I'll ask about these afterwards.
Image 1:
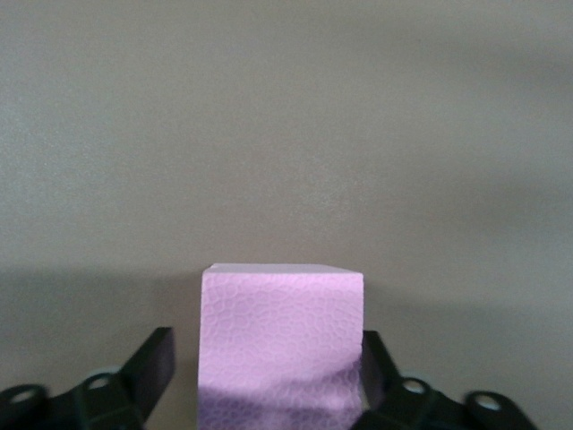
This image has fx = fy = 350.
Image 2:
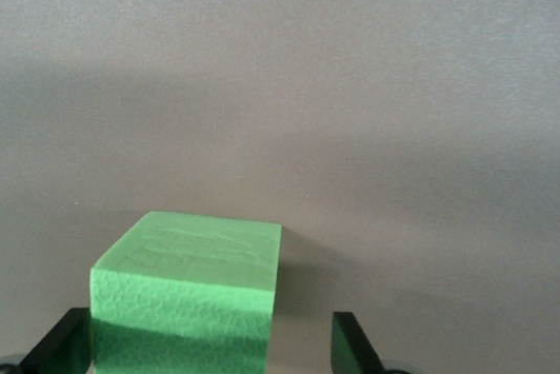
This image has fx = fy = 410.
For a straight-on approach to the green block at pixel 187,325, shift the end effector 0.6 centimetres left and 1.8 centimetres up.
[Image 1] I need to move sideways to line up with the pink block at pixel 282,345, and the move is 0.8 centimetres right.
